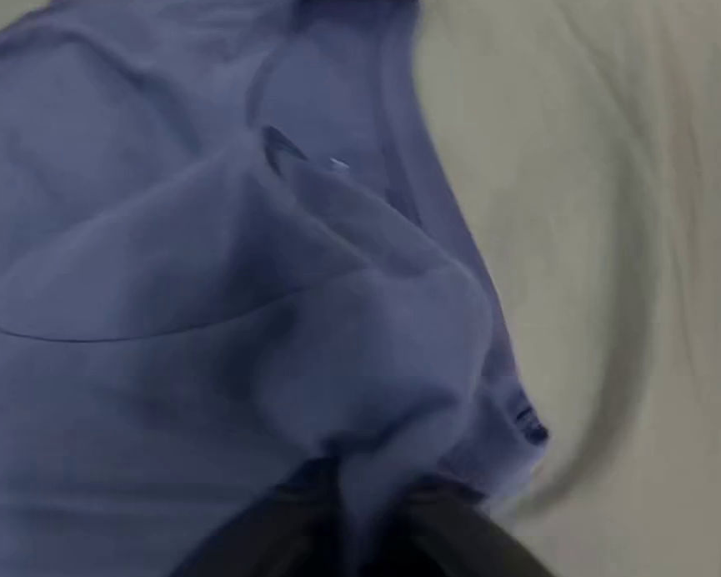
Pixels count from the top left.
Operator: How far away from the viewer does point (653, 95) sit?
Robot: The distance between the lens and point (653, 95) is 149 mm.
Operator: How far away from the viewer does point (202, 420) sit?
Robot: The distance between the lens and point (202, 420) is 134 mm.
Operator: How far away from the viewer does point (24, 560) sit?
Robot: The distance between the lens and point (24, 560) is 114 mm.
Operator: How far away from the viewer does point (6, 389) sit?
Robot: The distance between the lens and point (6, 389) is 139 mm.
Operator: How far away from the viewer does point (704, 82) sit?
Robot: The distance between the lens and point (704, 82) is 149 mm.
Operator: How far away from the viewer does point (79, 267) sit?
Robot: The distance between the lens and point (79, 267) is 156 mm.
